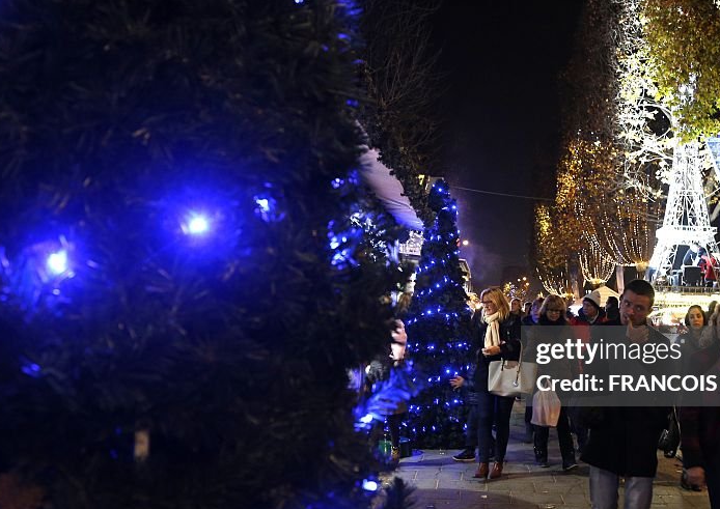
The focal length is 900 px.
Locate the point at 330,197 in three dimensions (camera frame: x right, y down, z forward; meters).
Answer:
(-0.09, -0.18, 2.80)

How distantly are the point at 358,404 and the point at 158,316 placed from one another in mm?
863

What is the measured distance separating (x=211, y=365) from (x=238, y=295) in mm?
218

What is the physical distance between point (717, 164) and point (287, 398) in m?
32.6

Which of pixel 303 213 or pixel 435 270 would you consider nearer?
pixel 303 213

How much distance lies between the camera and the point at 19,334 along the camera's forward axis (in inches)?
92.6

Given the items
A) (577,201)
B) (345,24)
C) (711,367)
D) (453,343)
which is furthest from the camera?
(577,201)

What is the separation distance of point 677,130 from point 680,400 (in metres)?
14.7

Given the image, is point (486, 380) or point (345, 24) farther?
point (486, 380)

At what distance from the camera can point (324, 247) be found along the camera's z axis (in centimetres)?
278

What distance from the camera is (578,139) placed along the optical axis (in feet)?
131

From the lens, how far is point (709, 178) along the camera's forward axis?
38.0 m

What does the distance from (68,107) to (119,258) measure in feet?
1.37

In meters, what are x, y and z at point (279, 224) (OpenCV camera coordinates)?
(-0.23, -0.09, 2.62)

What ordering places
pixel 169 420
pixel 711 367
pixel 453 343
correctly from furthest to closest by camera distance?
pixel 453 343 > pixel 711 367 > pixel 169 420

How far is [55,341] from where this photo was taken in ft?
7.68

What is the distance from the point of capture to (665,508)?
8041 millimetres

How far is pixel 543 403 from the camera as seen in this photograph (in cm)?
940

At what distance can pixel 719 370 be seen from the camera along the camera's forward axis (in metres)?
5.12

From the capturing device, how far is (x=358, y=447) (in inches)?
108

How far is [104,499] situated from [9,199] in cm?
81

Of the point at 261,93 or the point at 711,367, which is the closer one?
the point at 261,93

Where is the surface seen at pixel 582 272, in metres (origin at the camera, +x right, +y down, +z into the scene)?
(14.24, 1.13, 56.92)
